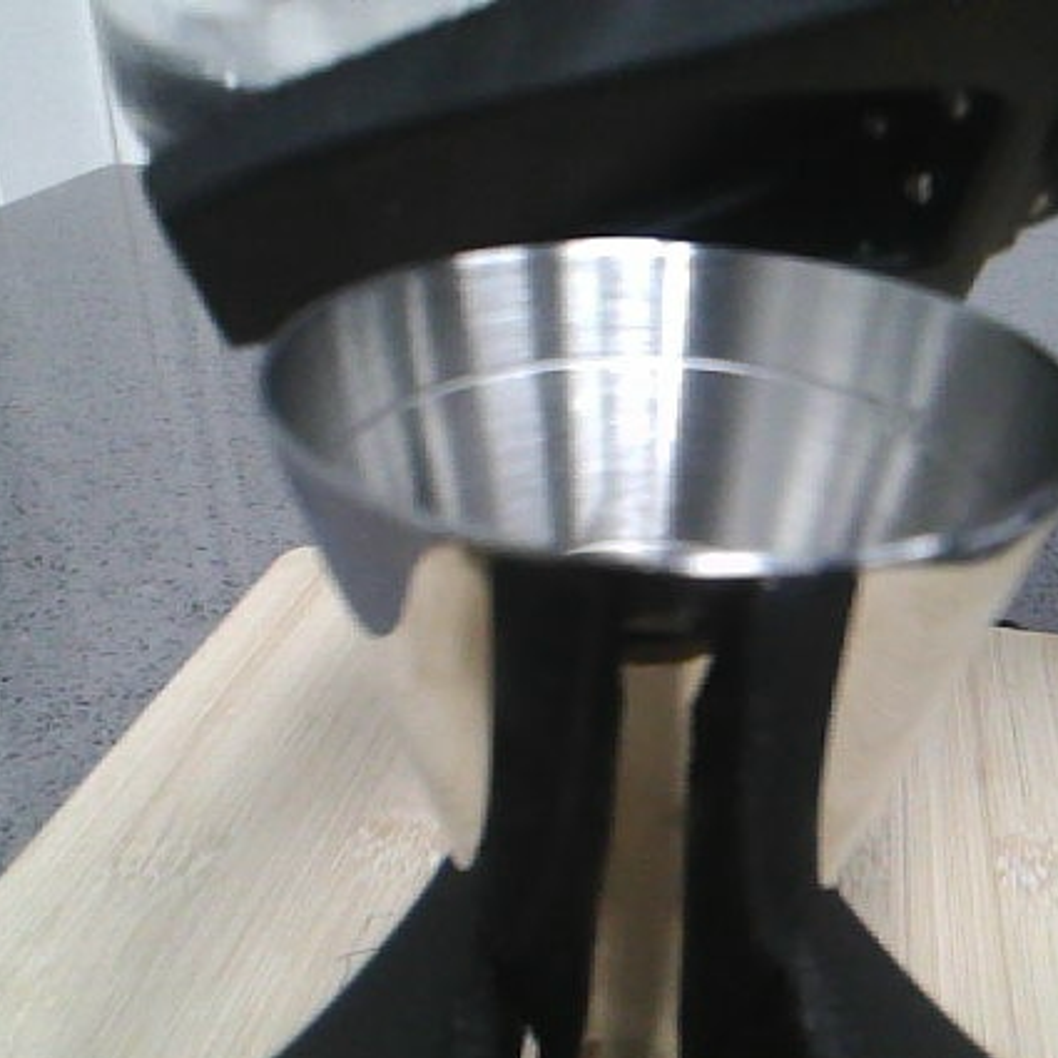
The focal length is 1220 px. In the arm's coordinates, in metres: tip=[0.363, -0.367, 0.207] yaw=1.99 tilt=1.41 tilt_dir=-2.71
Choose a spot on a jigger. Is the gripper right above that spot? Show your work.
Jigger: pixel (675, 516)
Spot straight below the gripper: (627, 896)
Offset right in the image: about 0.004 m
Offset up in the image: about 0.002 m
Image right, in the arm's axes = (cos(yaw), sin(yaw)) = (cos(1.99), sin(1.99)) = (-0.407, 0.913)
Image up, in the arm's axes = (-sin(yaw), cos(yaw)) = (-0.913, -0.407)
Move = offset right * image right + offset up * image up = 0.004 * (-0.407, 0.913) + 0.002 * (-0.913, -0.407) = (-0.003, 0.003) m
Goal = tip + move = (0.363, -0.367) + (-0.003, 0.003) = (0.360, -0.364) m
Distance to move = sqrt((-0.003)^2 + 0.003^2) = 0.004 m
Lined up (within 0.02 m)? 0.004 < 0.02, so yes
